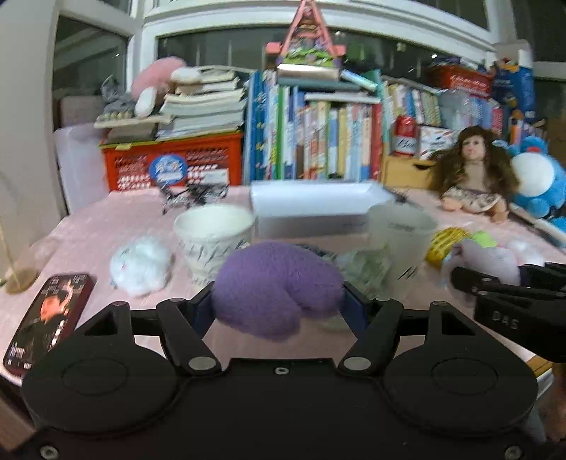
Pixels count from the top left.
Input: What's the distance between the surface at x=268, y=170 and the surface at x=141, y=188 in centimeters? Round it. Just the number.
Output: 34
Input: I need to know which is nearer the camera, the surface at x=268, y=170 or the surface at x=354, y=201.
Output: surface at x=354, y=201
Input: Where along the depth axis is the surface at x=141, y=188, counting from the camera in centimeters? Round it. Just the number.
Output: 62
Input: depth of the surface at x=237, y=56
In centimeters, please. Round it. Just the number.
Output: 79
